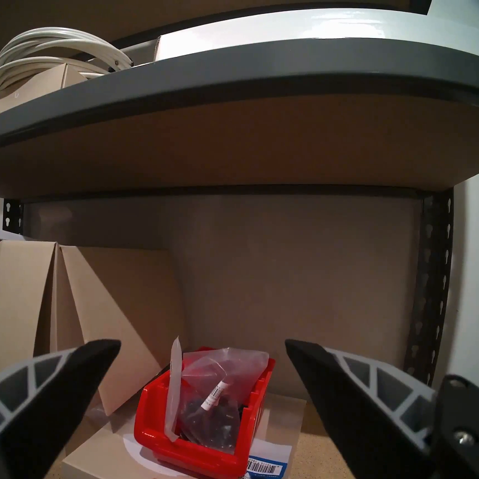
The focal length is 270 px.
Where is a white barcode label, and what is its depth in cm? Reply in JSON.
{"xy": [211, 401], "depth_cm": 23.7}
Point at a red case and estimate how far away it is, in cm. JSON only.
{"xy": [216, 464], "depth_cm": 20.2}
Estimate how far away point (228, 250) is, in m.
0.489
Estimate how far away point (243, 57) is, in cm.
14.8
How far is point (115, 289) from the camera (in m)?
0.320
